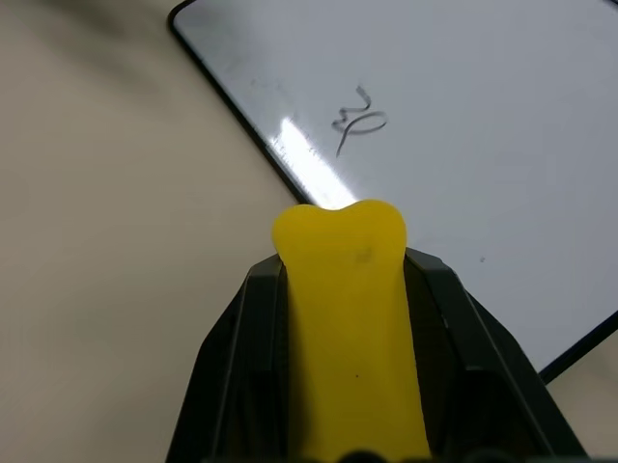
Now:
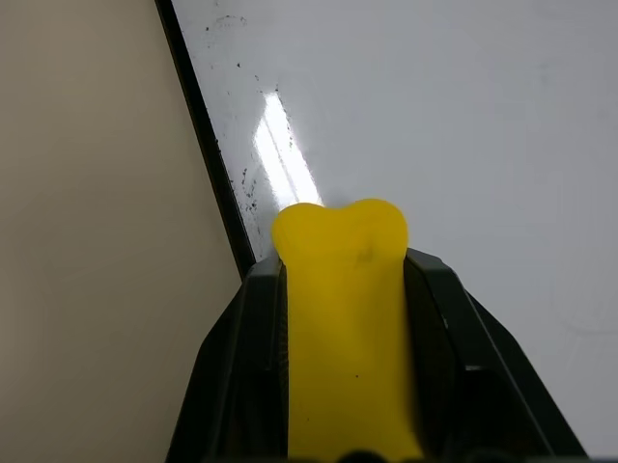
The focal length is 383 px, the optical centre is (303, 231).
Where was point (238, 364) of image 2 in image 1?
on the gripper
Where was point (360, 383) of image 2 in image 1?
moved
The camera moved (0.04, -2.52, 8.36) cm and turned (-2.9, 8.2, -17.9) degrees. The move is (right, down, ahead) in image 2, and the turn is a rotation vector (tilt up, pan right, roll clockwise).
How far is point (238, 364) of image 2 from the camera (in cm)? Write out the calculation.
Same point in image 1: it moves with the camera, so can't triangulate
Depth ~ 6.1 cm
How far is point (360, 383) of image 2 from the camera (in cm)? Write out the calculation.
Same point in image 1: it moved, so can't triangulate
Depth ~ 7.8 cm
